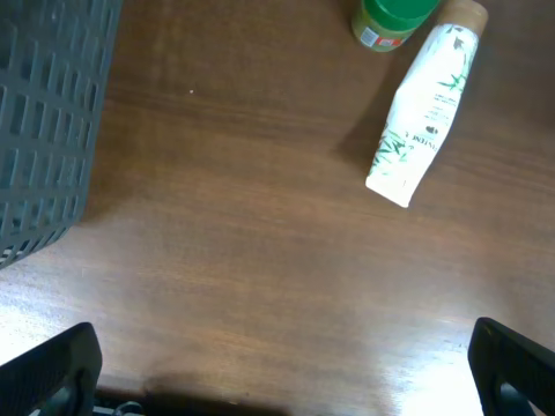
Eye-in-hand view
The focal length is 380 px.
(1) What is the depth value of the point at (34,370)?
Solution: It's 2.9 in away.
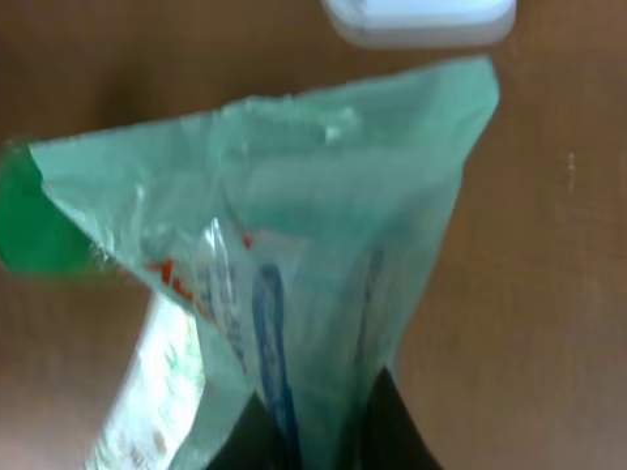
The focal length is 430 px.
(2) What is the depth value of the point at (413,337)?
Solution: It's 8.3 in away.
